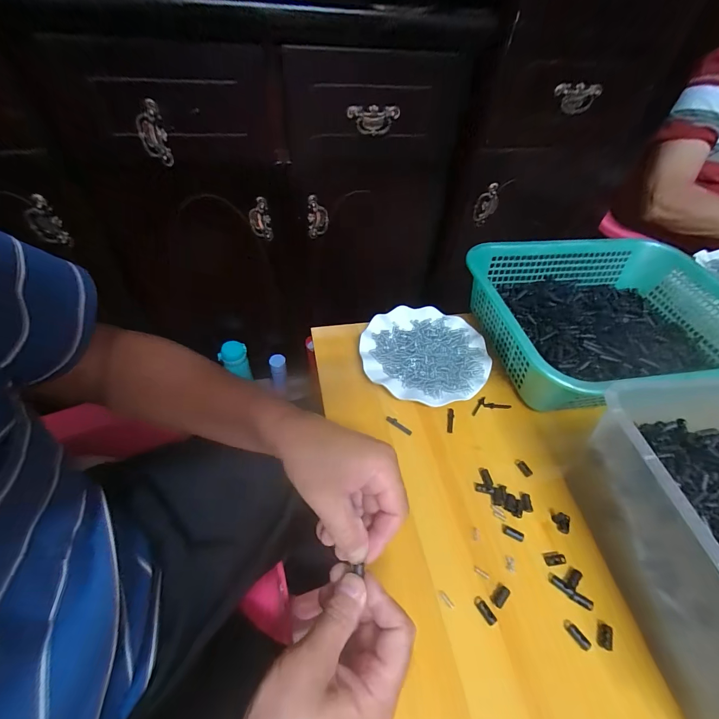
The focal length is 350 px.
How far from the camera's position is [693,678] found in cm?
29.3

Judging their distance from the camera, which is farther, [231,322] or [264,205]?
[231,322]

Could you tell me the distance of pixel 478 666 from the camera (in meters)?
0.30

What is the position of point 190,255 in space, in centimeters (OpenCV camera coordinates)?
(-38.1, -23.3, 78.9)

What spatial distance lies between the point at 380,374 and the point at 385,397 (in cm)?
3.5

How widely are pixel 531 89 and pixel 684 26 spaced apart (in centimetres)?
22.0

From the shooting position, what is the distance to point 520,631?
0.31m

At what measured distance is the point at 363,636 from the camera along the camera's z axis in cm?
24.7

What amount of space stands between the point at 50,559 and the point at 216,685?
0.22 m

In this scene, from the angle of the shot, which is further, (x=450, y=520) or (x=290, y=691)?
(x=450, y=520)

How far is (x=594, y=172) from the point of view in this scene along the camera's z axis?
69.6cm

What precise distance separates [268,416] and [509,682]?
11.82 inches

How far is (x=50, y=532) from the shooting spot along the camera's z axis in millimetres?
258

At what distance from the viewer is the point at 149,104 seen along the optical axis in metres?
0.51

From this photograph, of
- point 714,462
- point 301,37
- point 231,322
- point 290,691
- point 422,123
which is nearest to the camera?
point 290,691

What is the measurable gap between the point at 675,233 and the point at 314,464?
98.4 centimetres

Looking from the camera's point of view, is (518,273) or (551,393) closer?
(551,393)

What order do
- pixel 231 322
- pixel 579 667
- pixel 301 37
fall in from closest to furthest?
pixel 579 667
pixel 301 37
pixel 231 322

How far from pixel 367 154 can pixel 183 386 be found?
1.793 ft

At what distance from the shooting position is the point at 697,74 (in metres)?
0.75

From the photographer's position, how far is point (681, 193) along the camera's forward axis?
740 millimetres

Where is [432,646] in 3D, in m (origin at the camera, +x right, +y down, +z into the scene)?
(0.065, 0.254, 0.311)

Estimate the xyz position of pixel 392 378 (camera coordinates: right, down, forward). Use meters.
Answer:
(0.045, 0.026, 0.479)
